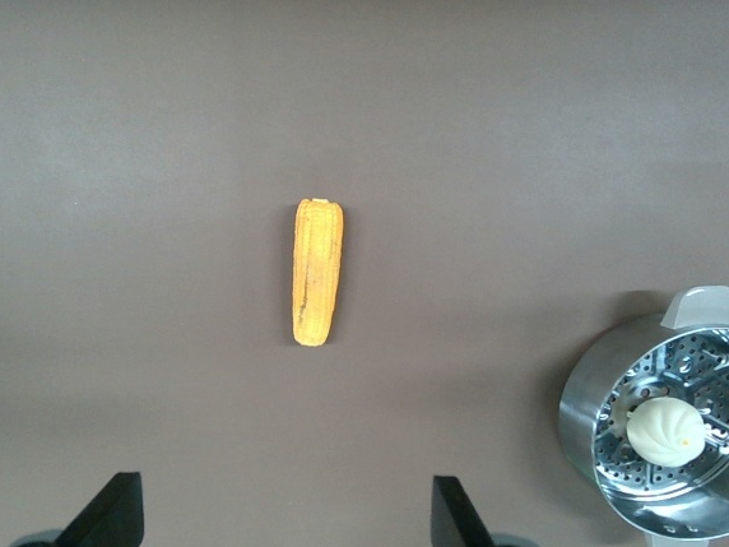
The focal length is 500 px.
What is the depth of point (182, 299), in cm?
55.5
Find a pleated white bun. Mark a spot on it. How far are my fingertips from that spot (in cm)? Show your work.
Where the fingertips would meet: at (291, 487), depth: about 16.4 cm
Pleated white bun: at (665, 430), depth: about 54.1 cm
Ahead = object depth - fingertip depth = 54.1 - 16.4 = 37.7 cm
Right of the fingertips: about 38.9 cm
Down from the fingertips: about 7.6 cm
Straight-line distance = sqrt(ahead^2 + right^2 + down^2) = sqrt(37.7^2 + 38.9^2 + 7.6^2) = 54.7 cm
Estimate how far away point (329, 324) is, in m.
0.537
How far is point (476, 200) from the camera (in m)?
0.538
